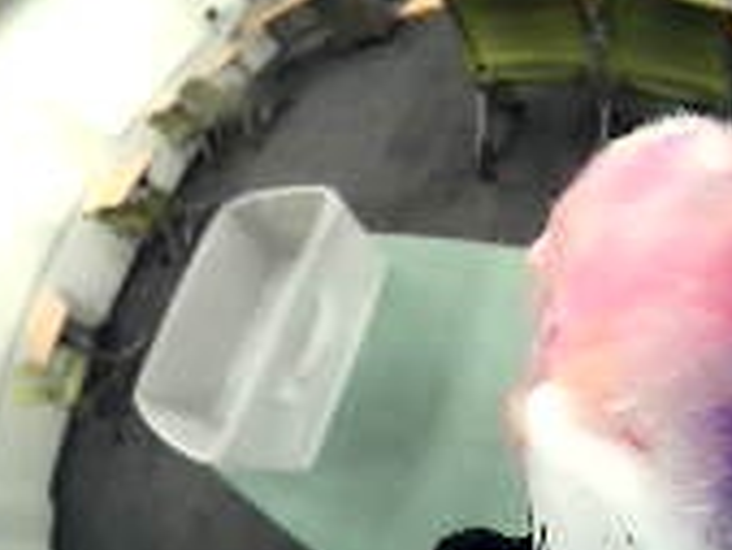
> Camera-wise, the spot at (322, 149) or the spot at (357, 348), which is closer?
the spot at (357, 348)
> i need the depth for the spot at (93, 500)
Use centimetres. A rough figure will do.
approximately 124 cm
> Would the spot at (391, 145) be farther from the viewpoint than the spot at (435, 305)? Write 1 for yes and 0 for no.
1
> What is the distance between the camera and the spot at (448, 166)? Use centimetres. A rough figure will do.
approximately 159 cm
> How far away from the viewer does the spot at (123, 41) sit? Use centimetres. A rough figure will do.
approximately 199 cm
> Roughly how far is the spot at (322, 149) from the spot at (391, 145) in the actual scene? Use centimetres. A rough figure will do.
approximately 46 cm
